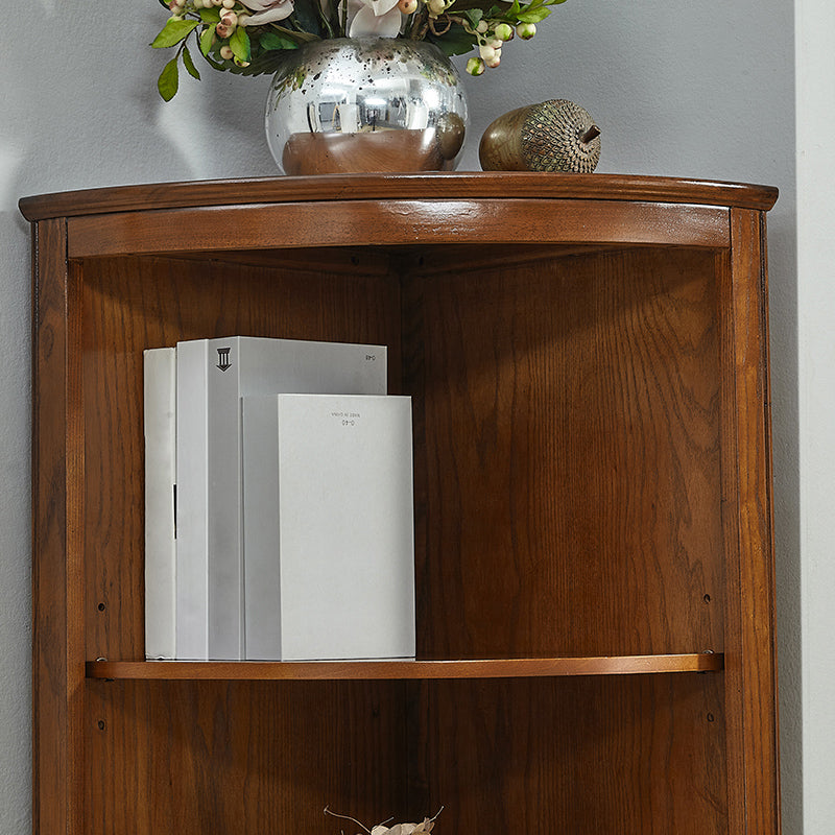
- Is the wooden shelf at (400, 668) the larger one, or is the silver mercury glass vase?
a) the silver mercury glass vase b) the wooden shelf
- b) the wooden shelf
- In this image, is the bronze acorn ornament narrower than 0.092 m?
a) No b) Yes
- b) Yes
